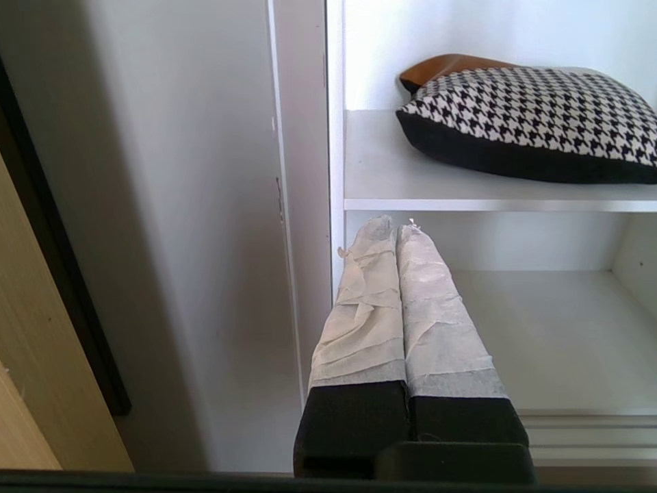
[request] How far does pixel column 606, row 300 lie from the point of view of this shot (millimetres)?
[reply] Approx. 1092 mm.
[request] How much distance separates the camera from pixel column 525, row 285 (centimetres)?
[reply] Approx. 115.3 cm.
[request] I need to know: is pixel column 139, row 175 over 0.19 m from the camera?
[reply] Yes.
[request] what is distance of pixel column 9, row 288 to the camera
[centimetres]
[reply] Approx. 21.1 cm.
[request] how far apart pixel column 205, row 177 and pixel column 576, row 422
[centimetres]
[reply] Approx. 79.3 cm.
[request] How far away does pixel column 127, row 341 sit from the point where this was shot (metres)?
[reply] Approx. 0.613 m.
